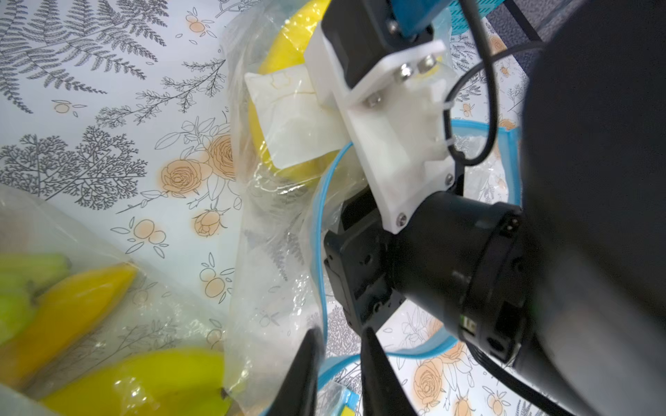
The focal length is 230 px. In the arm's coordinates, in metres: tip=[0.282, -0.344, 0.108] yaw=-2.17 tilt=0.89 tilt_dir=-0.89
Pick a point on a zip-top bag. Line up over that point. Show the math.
Zip-top bag: pixel (274, 252)
Where the gripper would land: (297, 323)
Offset right in the image ≈ -0.021 m
Offset up in the image ≈ 0.048 m
Image right, in the arm's axes = (cos(yaw), sin(yaw)) = (cos(-2.17), sin(-2.17)) = (-0.564, -0.826)
Image up, in the arm's axes = (-sin(yaw), cos(yaw)) = (0.826, -0.564)
Move = offset right * image right + offset up * image up = -0.021 * (-0.564, -0.826) + 0.048 * (0.826, -0.564) = (0.051, -0.010) m
Target = tip + move = (0.282, -0.344) + (0.051, -0.010) = (0.333, -0.354) m
Length of the move = sqrt(0.051^2 + (-0.010)^2) = 0.052 m
Lined up already (within 0.02 m)? 0.052 >= 0.02, so no
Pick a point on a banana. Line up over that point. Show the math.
Banana: pixel (293, 39)
Where the gripper would land: (297, 323)
Offset right in the image ≈ -0.027 m
Offset up in the image ≈ 0.157 m
Image right, in the arm's axes = (cos(yaw), sin(yaw)) = (cos(-2.17), sin(-2.17)) = (-0.564, -0.826)
Image up, in the arm's axes = (-sin(yaw), cos(yaw)) = (0.826, -0.564)
Move = offset right * image right + offset up * image up = -0.027 * (-0.564, -0.826) + 0.157 * (0.826, -0.564) = (0.145, -0.066) m
Target = tip + move = (0.282, -0.344) + (0.145, -0.066) = (0.427, -0.410) m
Length of the move = sqrt(0.145^2 + (-0.066)^2) = 0.159 m
Lined up already (within 0.02 m)? 0.159 >= 0.02, so no
